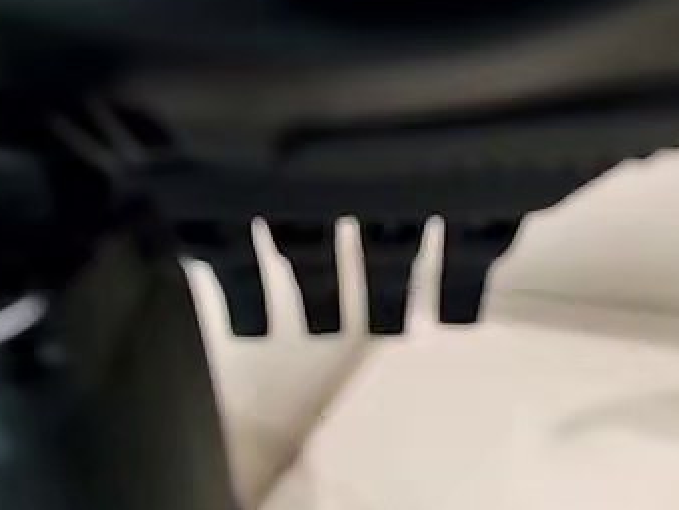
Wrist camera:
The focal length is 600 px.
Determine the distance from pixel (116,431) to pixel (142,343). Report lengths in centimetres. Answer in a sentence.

As the crow flies, pixel (116,431) to pixel (142,343) is 1.2cm.

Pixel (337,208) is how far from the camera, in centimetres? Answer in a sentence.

In camera coordinates, pixel (337,208) has a depth of 8.3cm.

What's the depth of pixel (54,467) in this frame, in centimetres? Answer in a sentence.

From the viewpoint of this photo, pixel (54,467) is 7.4cm away.

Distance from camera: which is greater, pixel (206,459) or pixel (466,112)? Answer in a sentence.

In terms of distance to the camera, between pixel (206,459) and pixel (466,112) the larger belongs to pixel (206,459).

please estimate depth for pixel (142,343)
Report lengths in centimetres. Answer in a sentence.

The distance between the camera and pixel (142,343) comes out to 8.2cm.

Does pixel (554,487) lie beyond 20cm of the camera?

yes

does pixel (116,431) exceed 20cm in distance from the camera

no

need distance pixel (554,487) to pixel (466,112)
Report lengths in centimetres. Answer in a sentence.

As the crow flies, pixel (554,487) to pixel (466,112) is 32.5cm.

